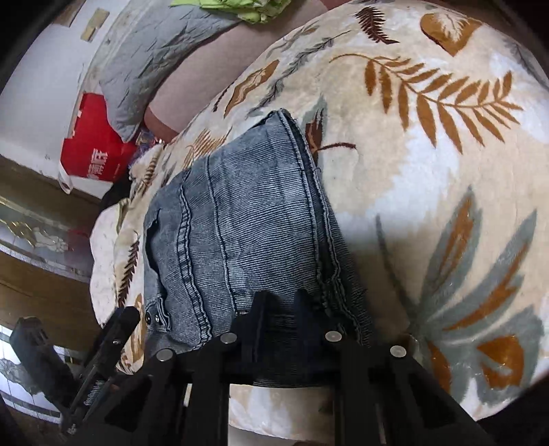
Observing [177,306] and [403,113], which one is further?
[177,306]

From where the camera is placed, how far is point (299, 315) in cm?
9.8

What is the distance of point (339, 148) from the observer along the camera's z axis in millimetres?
144

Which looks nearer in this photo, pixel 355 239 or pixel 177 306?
pixel 355 239

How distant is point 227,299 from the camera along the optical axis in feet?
0.457

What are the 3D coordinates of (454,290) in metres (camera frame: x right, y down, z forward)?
(0.087, 0.024, 0.075)

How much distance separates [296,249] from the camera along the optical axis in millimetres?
127

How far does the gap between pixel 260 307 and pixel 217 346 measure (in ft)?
0.118

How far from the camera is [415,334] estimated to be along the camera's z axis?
0.083m

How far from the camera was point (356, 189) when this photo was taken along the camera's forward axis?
0.128 m

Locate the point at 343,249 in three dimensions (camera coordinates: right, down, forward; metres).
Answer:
(0.039, 0.005, 0.121)

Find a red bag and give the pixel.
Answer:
(93,151)

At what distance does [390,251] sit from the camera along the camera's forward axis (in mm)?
104

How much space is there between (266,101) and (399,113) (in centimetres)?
20.2

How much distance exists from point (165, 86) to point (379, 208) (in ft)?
2.313

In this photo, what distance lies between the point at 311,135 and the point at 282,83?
152 mm

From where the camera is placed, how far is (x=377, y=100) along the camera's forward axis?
0.396 ft

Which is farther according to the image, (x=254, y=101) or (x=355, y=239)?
(x=254, y=101)
